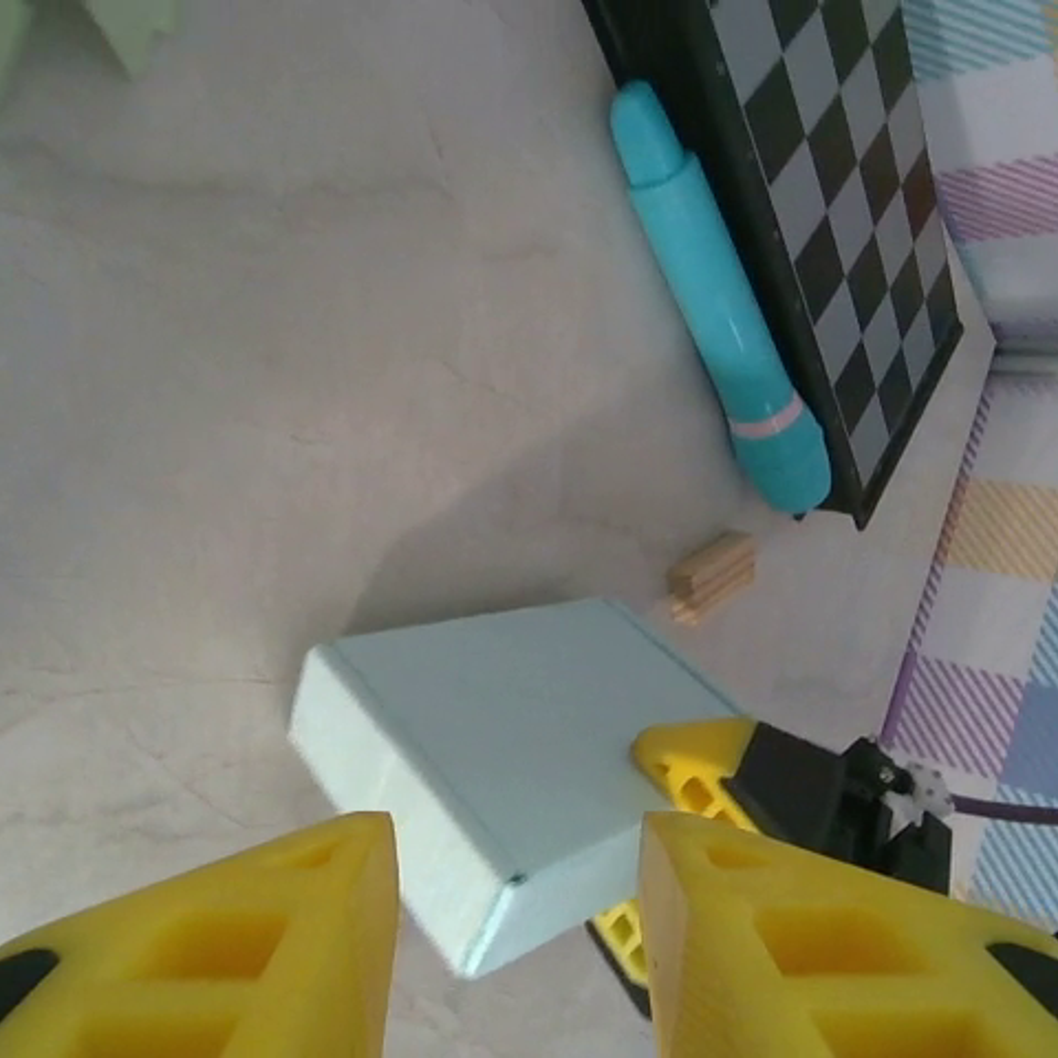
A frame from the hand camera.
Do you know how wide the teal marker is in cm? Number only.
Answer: 3.1
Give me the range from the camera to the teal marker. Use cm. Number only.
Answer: 43.4
